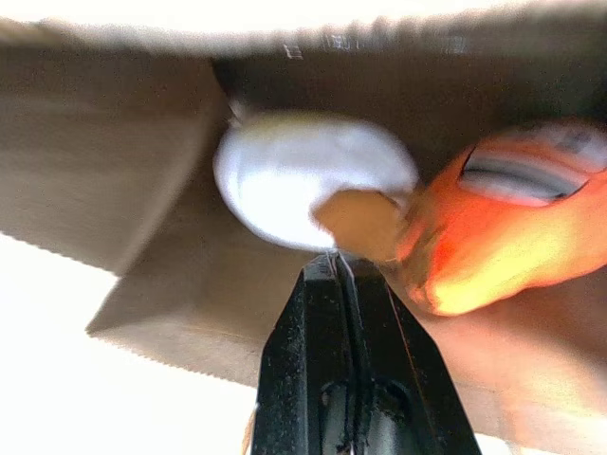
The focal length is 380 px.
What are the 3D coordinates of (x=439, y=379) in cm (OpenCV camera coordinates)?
(2.3, 2.5, 6.1)

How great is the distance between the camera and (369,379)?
0.06 metres

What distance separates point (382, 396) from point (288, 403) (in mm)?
15

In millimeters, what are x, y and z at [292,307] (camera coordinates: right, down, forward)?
(-1, 16, 75)

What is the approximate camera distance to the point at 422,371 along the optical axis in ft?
0.20

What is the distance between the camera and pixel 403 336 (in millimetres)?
66

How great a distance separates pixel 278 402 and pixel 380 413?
1.6 centimetres

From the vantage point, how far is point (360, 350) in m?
0.06

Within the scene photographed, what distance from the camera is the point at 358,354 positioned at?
0.212 ft

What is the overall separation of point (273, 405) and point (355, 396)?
1.4cm

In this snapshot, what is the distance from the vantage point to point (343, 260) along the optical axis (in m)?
0.09

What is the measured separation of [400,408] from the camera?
0.06 m

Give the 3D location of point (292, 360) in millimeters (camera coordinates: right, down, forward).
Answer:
(-1, 22, 63)

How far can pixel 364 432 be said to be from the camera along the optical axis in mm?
61

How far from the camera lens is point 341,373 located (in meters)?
0.06
